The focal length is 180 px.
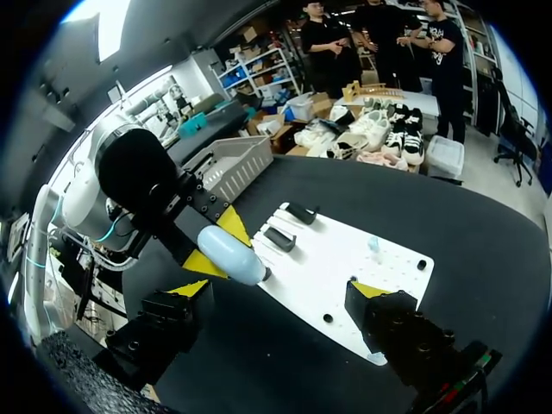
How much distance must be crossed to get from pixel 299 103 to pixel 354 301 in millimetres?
2088

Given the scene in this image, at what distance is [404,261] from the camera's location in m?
0.20

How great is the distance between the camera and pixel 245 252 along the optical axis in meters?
0.12

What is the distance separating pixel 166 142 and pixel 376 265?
3610 mm

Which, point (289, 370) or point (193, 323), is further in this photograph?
point (289, 370)

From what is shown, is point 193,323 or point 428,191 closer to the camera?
point 193,323

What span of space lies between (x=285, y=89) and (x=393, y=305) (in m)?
3.80

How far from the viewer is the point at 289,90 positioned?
9.626ft

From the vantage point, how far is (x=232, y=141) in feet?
1.99

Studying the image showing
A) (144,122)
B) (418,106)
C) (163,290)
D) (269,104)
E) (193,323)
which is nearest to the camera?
(193,323)

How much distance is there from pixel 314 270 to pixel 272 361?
14.9 cm

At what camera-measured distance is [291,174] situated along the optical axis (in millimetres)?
449

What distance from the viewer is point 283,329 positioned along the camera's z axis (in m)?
0.22

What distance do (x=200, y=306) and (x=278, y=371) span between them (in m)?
0.19

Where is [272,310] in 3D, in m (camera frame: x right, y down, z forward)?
(-0.011, 0.139, 0.245)

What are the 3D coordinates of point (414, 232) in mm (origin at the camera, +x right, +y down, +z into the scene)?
(212, 25, 229)

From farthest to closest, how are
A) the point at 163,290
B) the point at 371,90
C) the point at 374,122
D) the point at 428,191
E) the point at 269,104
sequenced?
the point at 269,104, the point at 371,90, the point at 374,122, the point at 163,290, the point at 428,191

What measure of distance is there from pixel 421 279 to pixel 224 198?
0.44 metres

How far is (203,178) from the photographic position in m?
0.67

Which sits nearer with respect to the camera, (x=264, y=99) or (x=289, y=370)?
(x=289, y=370)

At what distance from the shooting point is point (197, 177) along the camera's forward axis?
0.17 m

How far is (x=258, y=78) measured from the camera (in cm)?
303.2

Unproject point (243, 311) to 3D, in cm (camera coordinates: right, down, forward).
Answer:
(-5.8, 15.2, 25.9)
